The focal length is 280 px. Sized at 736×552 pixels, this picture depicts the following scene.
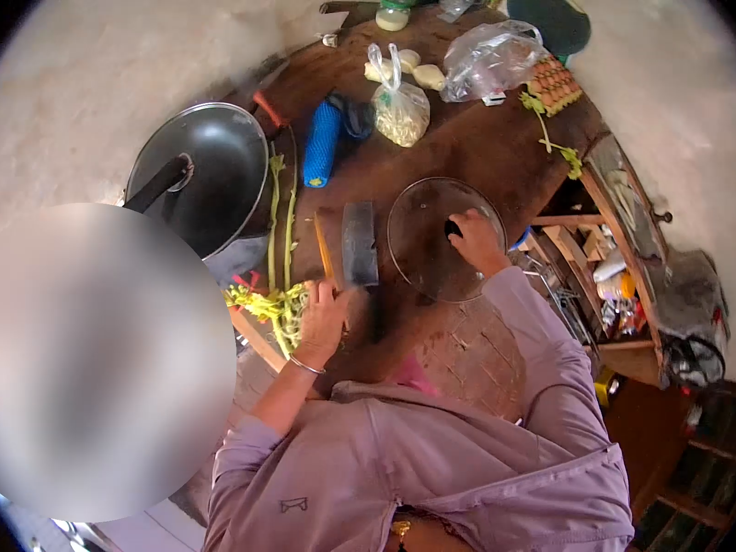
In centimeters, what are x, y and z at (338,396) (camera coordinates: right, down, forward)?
(-6.2, 24.5, 54.0)

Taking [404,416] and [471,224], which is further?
[471,224]

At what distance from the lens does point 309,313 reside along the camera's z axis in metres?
0.43

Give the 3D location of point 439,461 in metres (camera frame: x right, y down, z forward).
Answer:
(0.067, 0.176, 0.222)

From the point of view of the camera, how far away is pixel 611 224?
2.399 ft

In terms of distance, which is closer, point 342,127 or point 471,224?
point 471,224

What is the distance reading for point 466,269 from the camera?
1.961 feet

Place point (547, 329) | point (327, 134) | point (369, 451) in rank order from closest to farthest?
point (369, 451), point (547, 329), point (327, 134)

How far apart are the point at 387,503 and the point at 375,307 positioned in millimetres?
407

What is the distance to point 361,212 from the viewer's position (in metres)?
0.55

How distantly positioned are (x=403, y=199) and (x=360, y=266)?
0.17 m

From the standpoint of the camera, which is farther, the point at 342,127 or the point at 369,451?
the point at 342,127

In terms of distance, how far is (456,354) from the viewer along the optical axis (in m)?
1.31

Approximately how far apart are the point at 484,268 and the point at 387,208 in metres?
0.23

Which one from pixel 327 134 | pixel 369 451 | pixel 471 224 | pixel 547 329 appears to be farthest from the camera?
pixel 327 134

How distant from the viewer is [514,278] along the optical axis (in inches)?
14.80

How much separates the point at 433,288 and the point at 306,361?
310 millimetres

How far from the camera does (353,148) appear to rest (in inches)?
21.97

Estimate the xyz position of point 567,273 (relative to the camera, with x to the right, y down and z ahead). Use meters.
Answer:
(1.245, -0.020, 1.456)

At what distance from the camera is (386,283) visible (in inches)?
22.28

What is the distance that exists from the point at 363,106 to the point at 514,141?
39.9 centimetres

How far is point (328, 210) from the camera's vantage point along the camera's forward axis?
0.55m

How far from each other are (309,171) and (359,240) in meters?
0.17
